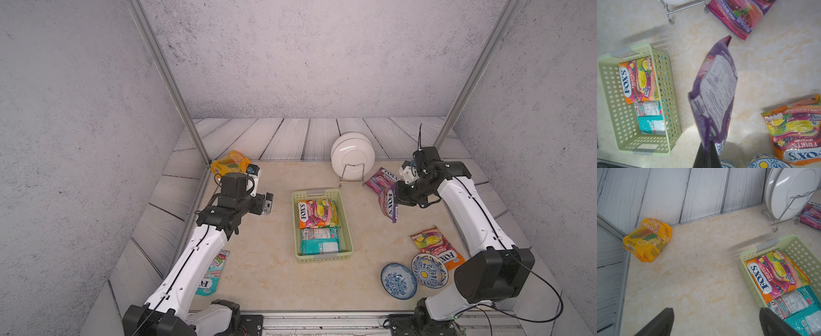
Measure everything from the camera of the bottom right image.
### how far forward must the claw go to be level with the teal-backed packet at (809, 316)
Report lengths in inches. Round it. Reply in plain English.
Roughly 4 inches.

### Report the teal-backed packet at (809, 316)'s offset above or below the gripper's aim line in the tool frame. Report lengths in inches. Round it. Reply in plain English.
That's 6 inches down, gripper frame.

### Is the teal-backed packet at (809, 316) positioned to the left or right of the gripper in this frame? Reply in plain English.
Easy: right.

